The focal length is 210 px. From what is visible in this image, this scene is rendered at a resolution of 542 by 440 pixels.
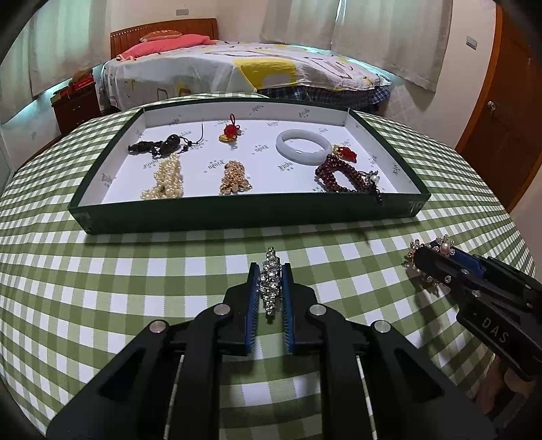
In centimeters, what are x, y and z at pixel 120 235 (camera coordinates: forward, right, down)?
(13.7, -12.1, 1.4)

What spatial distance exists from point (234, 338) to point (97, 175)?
0.629 ft

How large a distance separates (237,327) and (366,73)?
1.503m

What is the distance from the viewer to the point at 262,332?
0.108 metres

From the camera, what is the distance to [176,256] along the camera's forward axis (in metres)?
0.134

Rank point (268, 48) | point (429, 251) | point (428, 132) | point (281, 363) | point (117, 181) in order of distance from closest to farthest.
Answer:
point (281, 363) → point (429, 251) → point (117, 181) → point (268, 48) → point (428, 132)

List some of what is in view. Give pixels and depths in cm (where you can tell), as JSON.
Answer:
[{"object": "wooden door", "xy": [504, 111]}, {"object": "long silver rhinestone clip", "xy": [270, 284], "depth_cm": 12.1}, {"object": "white floor", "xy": [203, 183], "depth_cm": 18.2}, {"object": "gold chain", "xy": [234, 177]}, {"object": "dark nightstand", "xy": [76, 105]}, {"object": "white bangle", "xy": [303, 146]}]

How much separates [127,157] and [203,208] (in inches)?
6.45

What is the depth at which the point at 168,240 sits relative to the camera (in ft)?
0.461

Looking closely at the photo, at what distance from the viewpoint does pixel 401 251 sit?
15.6cm

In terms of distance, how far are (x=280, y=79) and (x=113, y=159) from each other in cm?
48.0

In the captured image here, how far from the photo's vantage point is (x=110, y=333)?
8.8 centimetres

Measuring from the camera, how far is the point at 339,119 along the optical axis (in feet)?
0.987

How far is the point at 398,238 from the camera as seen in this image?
0.166m

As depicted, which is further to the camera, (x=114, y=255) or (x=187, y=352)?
(x=114, y=255)

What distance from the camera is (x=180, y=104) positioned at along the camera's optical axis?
24.6cm

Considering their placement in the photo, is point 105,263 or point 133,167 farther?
point 133,167

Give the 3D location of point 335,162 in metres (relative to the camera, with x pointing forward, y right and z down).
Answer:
(0.214, 0.070, -0.061)
